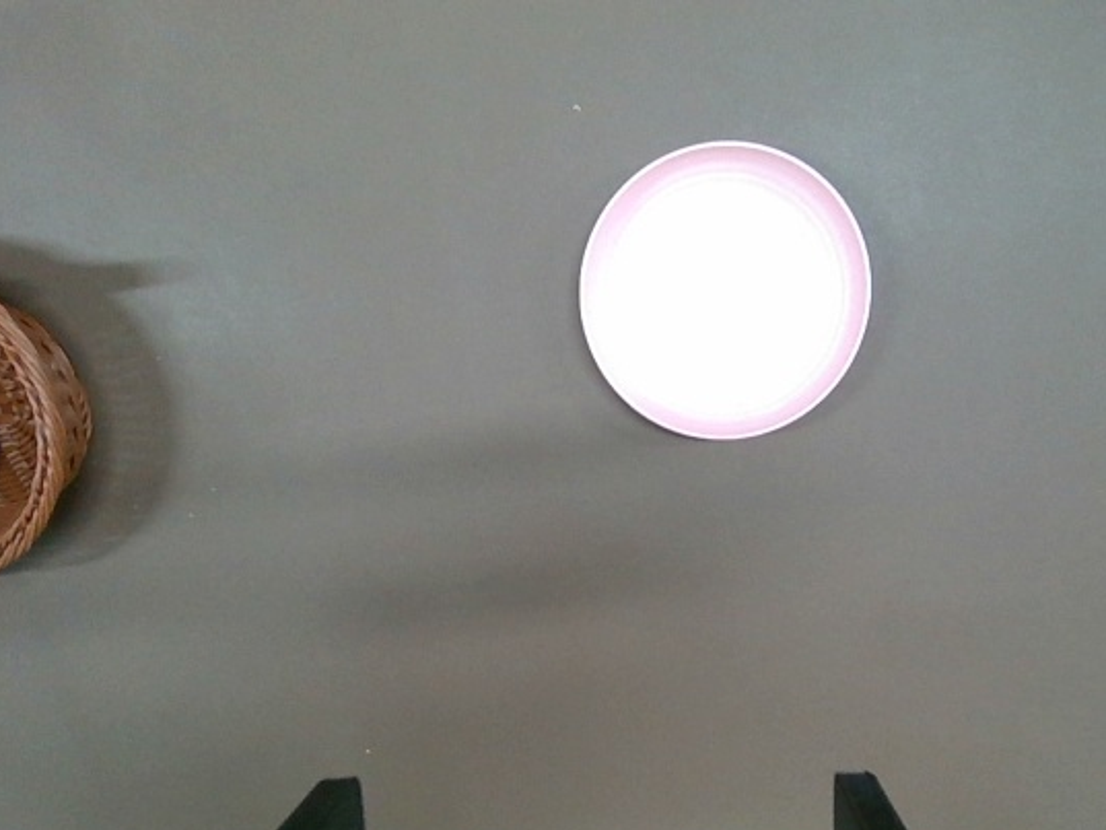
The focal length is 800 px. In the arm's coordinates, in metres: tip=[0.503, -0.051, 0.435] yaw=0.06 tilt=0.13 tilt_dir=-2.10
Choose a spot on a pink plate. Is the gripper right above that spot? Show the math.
Pink plate: pixel (726, 289)
Spot straight below the gripper: (674, 445)
Offset right in the picture ≈ 0.037 m
Offset up in the picture ≈ 0.111 m
Picture right, in the arm's axes = (cos(yaw), sin(yaw)) = (cos(0.06), sin(0.06)) = (0.998, 0.060)
Picture up, in the arm's axes = (-sin(yaw), cos(yaw)) = (-0.060, 0.998)
Move = offset right × picture right + offset up × picture up = 0.037 × (0.998, 0.060) + 0.111 × (-0.060, 0.998) = (0.030, 0.113) m
Goal = tip + move = (0.503, -0.051) + (0.030, 0.113) = (0.533, 0.062) m
Length of the move = √(0.030² + 0.113²) = 0.117 m
Lined up (within 0.02 m)? 0.117 ≥ 0.02, so no
